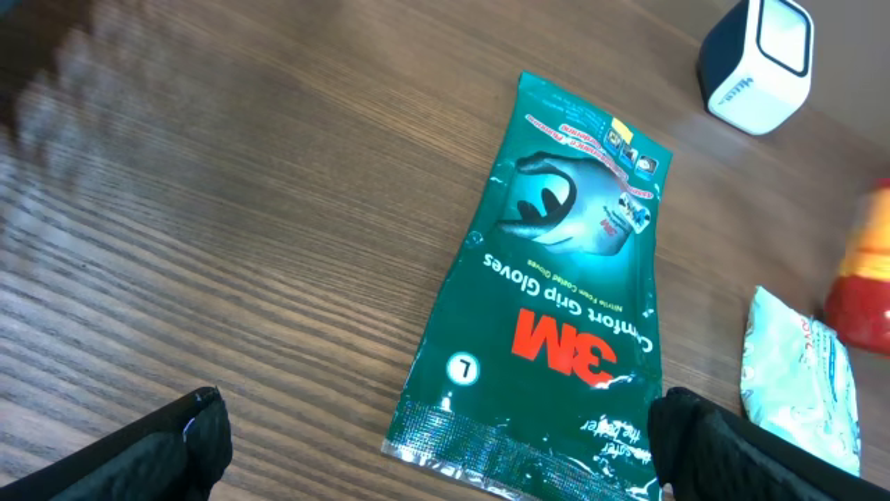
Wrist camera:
Is the green packet at (x=533, y=384) leftwards compared to the claw?
no
How far to go forward till I'm level with the green packet at (x=533, y=384)? Round it. Spell it out.
ten centimetres
How far to go forward till I'm level with the package at (x=798, y=390)? Round it. Spell it out.
fourteen centimetres
How much do the fingers need to go left or right to get in line with the package at (x=798, y=390)? Round it. Spell it out.
twenty-two centimetres to the right
